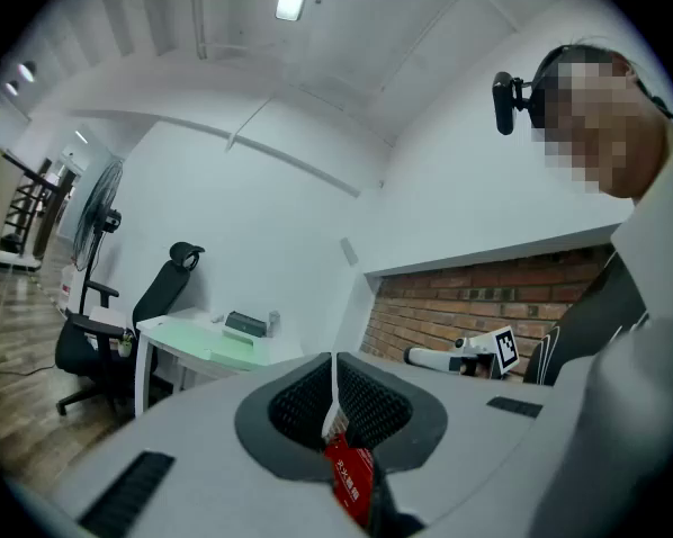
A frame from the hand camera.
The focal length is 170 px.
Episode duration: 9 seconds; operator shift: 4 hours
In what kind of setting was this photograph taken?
It was taken indoors, in a room with white walls and a section of exposed brick.

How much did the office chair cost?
The price of the chair cannot be determined from the photograph.

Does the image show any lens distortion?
Yes, the view is strongly curved by a wide-angle lens, and the corners are dark.

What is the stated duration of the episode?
9 seconds

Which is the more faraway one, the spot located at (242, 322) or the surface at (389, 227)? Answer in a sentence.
I'd go with the surface at (389, 227).

